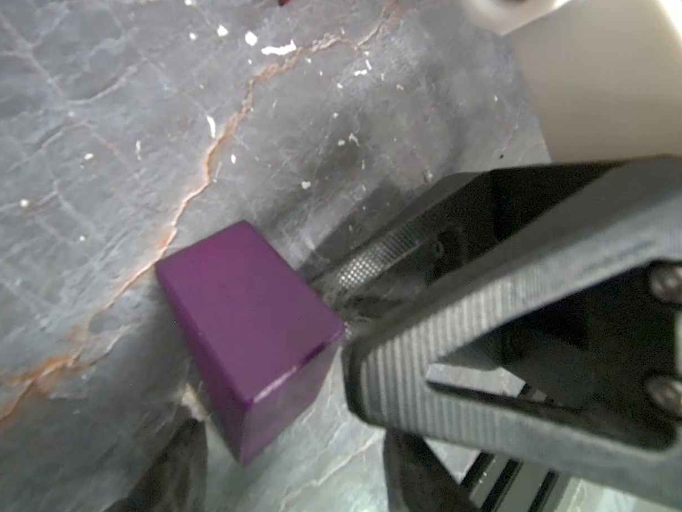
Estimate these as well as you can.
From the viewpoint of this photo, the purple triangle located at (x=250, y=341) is three inches away.
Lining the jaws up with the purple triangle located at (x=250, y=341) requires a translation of zero inches to the left and one inch up.
